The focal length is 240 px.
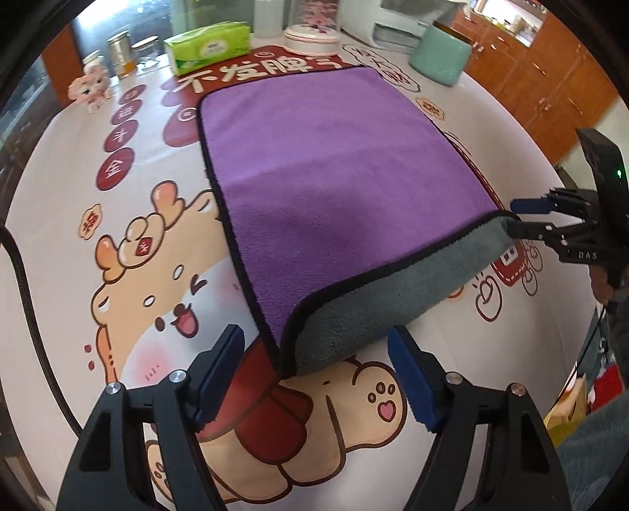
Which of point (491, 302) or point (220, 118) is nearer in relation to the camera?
point (491, 302)

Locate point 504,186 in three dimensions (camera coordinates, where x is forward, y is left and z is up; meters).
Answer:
(0.250, -0.273, 0.113)

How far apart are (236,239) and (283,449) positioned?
0.15 metres

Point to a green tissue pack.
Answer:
[208, 48]

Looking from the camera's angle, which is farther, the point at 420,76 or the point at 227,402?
the point at 420,76

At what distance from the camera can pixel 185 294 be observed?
0.505ft

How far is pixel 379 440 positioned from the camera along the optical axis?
0.14 m

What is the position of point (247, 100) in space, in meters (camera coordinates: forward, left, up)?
(0.227, 0.075, 0.193)

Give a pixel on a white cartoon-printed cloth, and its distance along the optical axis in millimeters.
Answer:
[165, 276], 156 millimeters

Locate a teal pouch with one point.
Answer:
[441,59]

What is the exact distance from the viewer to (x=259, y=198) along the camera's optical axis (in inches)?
7.17

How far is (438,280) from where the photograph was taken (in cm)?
16.3

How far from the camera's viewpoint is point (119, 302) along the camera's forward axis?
143 mm

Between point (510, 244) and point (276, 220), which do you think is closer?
point (276, 220)

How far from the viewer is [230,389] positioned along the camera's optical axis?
13.7 centimetres

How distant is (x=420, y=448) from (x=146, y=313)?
231 millimetres

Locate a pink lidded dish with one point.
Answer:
(310,36)

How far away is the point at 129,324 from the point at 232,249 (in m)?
0.10

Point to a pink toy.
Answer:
(88, 87)

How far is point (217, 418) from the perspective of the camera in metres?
0.13

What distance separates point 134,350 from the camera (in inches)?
5.27

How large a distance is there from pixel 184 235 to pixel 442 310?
214 millimetres
